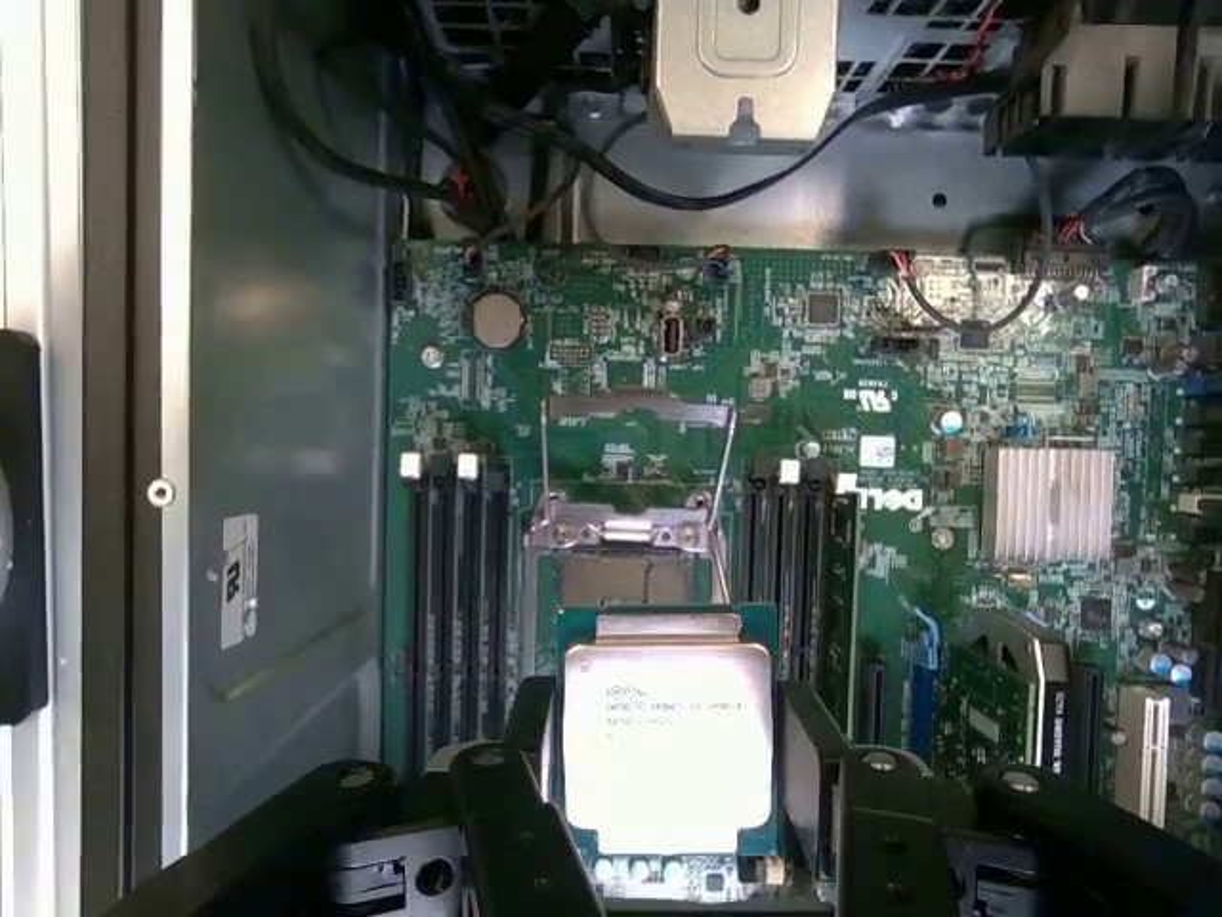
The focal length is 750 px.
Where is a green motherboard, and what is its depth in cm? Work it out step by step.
Position in the image: (867, 402)
Endpoints: (387, 504), (1177, 530)
Size in pixels = sqrt((1177 - 387)^2 + (530 - 504)^2) = 790 px
Physical size: about 30.3 cm
Depth = focal length * physical size / size in pixels = 750 * 30.3 / 790 = 28.8 cm
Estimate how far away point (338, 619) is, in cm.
24.6
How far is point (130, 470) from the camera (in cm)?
13.4
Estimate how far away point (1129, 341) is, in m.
0.282
